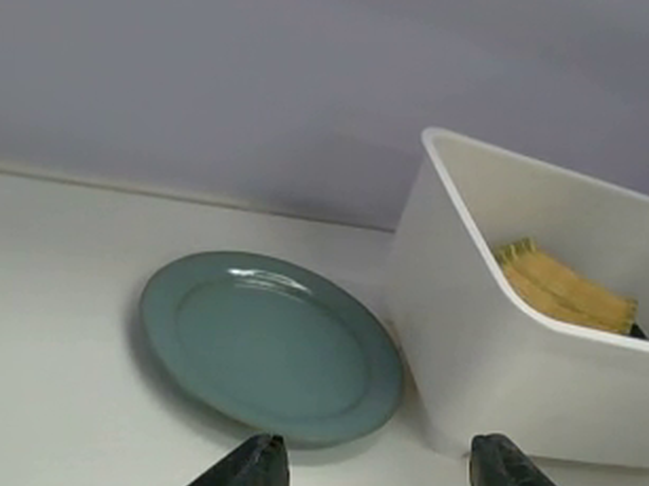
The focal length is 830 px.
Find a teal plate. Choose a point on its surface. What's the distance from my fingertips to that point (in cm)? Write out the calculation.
Where the fingertips would meet: pixel (374, 448), depth ≈ 14.9 cm
Teal plate: pixel (254, 334), depth ≈ 67.2 cm
Ahead = object depth - fingertip depth = 67.2 - 14.9 = 52.3 cm
Right of the fingertips ≈ -11.8 cm
Down from the fingertips ≈ -3.5 cm
Total distance = √(ahead² + right² + down²) = √(52.3² + (-11.8)² + (-3.5)²) = 53.7 cm
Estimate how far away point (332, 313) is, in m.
0.734
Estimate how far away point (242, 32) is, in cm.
72.3
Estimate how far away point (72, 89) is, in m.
0.700
